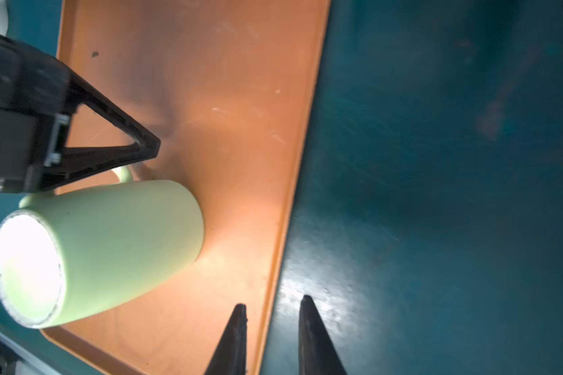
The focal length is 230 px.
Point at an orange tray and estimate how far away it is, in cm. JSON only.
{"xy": [209, 69], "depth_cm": 19.9}
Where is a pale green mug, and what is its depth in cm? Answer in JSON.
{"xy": [88, 247], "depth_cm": 12.2}
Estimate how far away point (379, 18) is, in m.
0.161
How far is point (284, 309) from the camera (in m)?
0.187
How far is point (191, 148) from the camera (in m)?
0.206
